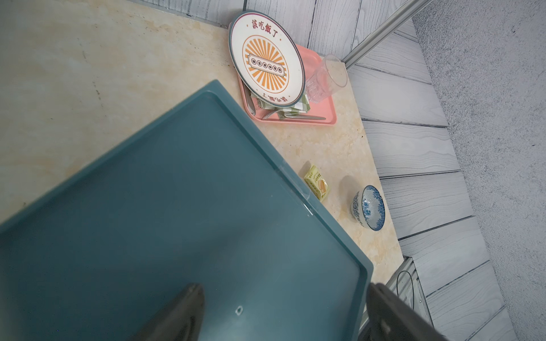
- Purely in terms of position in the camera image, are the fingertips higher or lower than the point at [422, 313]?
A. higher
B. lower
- A.
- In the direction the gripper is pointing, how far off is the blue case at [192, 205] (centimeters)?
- 2.5 centimeters
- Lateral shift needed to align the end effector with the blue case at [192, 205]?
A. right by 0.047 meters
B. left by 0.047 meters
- B.
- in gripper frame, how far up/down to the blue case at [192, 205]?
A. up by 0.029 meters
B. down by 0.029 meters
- A.
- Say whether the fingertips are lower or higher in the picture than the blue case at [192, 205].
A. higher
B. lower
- B.
